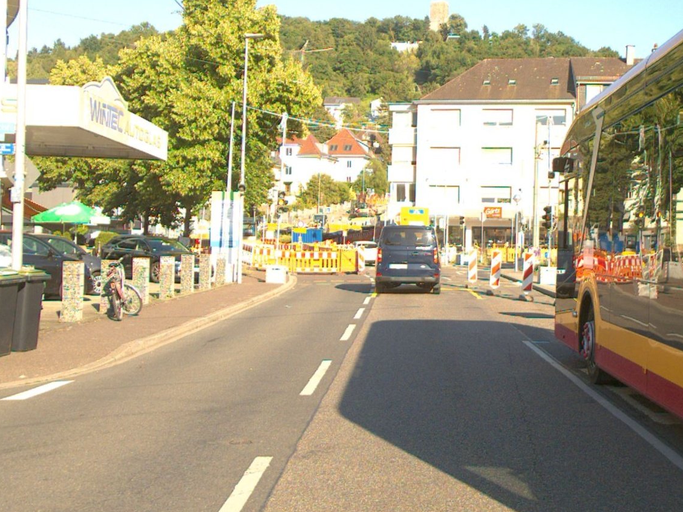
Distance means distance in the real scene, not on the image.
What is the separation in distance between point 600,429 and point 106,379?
19.7 ft

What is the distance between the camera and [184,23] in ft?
151

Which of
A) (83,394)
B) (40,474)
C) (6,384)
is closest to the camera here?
(40,474)

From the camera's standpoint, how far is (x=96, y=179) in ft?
219

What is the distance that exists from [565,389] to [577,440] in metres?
2.75

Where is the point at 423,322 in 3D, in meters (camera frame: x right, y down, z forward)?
(1.59, 1.24, 18.96)

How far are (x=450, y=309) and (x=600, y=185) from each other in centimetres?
1046

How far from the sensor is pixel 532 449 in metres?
7.23

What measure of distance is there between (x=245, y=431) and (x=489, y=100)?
2835 inches

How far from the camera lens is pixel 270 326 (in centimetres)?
1841

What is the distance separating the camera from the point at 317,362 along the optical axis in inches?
499

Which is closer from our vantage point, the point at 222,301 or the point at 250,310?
the point at 250,310

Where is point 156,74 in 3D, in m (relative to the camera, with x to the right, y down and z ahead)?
(-8.19, -7.73, 44.12)

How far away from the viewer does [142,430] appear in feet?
26.5

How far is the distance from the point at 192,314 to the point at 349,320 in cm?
319

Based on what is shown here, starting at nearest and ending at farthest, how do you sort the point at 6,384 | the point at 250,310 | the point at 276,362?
the point at 6,384 < the point at 276,362 < the point at 250,310

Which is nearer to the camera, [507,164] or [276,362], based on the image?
[276,362]

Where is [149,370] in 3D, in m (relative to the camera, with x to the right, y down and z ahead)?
(-2.39, 1.37, 12.42)

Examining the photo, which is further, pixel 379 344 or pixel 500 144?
pixel 500 144

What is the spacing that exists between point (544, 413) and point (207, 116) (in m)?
36.6

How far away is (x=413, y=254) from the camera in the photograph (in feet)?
92.3

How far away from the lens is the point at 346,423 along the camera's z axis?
8232 millimetres

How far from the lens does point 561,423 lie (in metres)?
8.22
